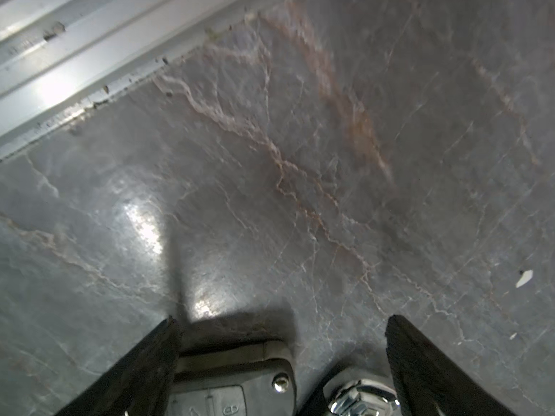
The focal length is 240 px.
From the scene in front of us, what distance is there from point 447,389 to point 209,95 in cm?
10.6

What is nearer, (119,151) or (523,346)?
(119,151)

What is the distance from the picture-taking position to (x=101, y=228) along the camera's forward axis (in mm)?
89

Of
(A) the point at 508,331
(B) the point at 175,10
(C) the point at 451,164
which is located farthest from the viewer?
(A) the point at 508,331

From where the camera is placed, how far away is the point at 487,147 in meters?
0.097

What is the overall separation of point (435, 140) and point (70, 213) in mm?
137

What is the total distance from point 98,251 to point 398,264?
0.399 feet

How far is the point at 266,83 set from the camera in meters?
0.081

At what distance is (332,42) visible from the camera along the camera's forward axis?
0.079m

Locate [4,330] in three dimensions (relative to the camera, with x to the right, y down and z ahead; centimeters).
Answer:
(-10.3, 4.3, 9.6)

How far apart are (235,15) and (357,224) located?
0.271 feet

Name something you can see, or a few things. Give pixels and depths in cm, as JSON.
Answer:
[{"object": "chrome-tipped key", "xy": [360, 398], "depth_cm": 11.1}, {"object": "black flip key", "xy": [230, 383], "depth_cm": 9.4}, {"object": "aluminium rail", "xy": [32, 85], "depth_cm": 7.4}]

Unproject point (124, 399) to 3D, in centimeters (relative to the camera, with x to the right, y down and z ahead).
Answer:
(-4.0, 4.7, 6.6)

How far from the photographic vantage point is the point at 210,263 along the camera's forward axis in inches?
3.83

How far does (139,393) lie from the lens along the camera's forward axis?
2.88 inches

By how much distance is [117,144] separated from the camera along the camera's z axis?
8.1cm

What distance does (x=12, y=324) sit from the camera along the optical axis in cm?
9.6

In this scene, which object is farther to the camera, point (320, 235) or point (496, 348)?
point (496, 348)
